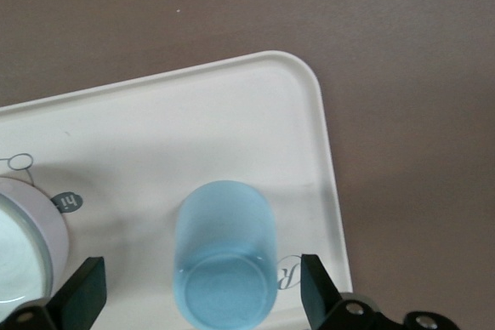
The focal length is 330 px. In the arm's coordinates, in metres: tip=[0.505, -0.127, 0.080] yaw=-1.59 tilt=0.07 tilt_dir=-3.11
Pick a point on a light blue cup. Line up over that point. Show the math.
Light blue cup: at (225, 282)
Going straight down, the gripper lands at: (204, 261)
Offset right in the picture ≈ 0.010 m
Offset up in the picture ≈ -0.009 m
Picture right, in the arm's axes = (cos(yaw), sin(yaw)) = (cos(-1.59), sin(-1.59)) = (-0.019, -1.000)
Picture up, in the arm's axes = (-sin(yaw), cos(yaw)) = (1.000, -0.019)
Move = offset right × picture right + offset up × picture up = 0.010 × (-0.019, -1.000) + (-0.009) × (1.000, -0.019) = (-0.009, -0.010) m
Goal = tip + move = (0.505, -0.127) + (-0.009, -0.010) = (0.496, -0.137) m
Length of the move = √((-0.009)² + (-0.010)²) = 0.013 m
Lined up before the move (within 0.02 m)? 0.013 < 0.02, so yes
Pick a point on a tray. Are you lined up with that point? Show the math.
Tray: at (119, 150)
Going straight down, the gripper lands at: (204, 261)
Offset right in the picture ≈ -0.067 m
Offset up in the picture ≈ 0.040 m
Picture right, in the arm's axes = (cos(yaw), sin(yaw)) = (cos(-1.59), sin(-1.59)) = (-0.019, -1.000)
Picture up, in the arm's axes = (-sin(yaw), cos(yaw)) = (1.000, -0.019)
Move = offset right × picture right + offset up × picture up = -0.067 × (-0.019, -1.000) + 0.040 × (1.000, -0.019) = (0.041, 0.066) m
Goal = tip + move = (0.505, -0.127) + (0.041, 0.066) = (0.546, -0.061) m
Length of the move = √(0.041² + 0.066²) = 0.078 m
Lined up (within 0.02 m)? 0.078 ≥ 0.02, so no
